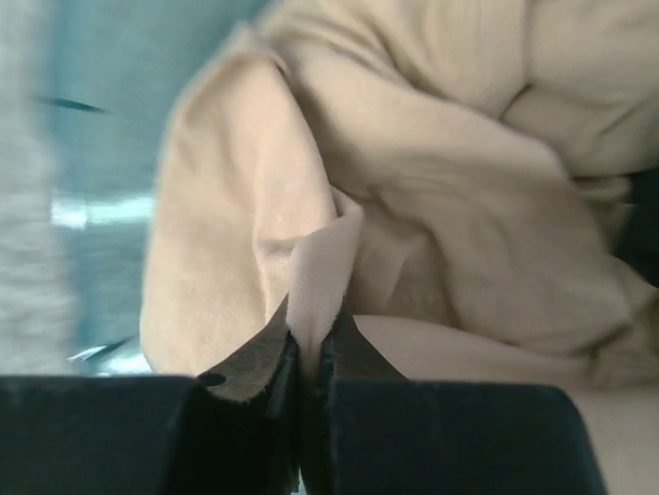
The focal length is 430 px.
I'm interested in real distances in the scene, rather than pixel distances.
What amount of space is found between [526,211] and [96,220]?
23.6cm

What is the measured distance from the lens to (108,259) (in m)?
0.257

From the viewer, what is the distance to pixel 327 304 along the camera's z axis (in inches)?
4.77

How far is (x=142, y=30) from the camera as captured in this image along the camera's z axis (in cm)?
23.1

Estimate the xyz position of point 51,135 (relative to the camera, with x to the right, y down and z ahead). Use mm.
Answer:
(-162, -65, 245)

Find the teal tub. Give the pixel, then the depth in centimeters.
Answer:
(108, 109), 24.0 centimeters

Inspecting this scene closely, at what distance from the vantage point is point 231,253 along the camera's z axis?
6.77 inches

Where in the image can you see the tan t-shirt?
(442,207)

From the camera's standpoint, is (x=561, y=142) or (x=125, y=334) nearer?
(x=561, y=142)

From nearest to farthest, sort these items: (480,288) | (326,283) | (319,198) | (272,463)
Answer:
1. (272,463)
2. (326,283)
3. (319,198)
4. (480,288)

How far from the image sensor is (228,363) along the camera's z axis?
8.4 cm

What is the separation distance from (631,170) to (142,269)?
0.257m

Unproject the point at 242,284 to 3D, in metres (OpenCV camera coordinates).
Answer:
(-0.035, 0.015, 0.169)

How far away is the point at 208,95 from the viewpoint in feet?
0.562

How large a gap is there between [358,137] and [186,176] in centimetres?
7.4

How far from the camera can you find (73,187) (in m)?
0.250

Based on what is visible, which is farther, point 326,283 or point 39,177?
point 39,177

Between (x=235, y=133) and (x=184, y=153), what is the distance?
2.4 cm

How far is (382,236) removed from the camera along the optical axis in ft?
0.624
